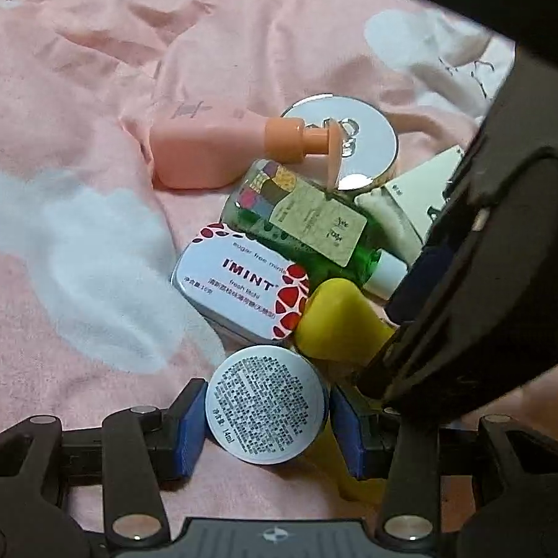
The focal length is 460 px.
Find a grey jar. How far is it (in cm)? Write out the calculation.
Location: (266, 405)
Endpoints: (266, 345), (266, 465)
Size in the image = 465 − 345 = 120 px
True size ≈ 3.7 cm
Depth = focal length × true size ÷ size in the image = 460 × 3.7 ÷ 120 = 14.2 cm
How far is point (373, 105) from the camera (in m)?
0.276
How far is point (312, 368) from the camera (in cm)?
14.2
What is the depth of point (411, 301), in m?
0.199
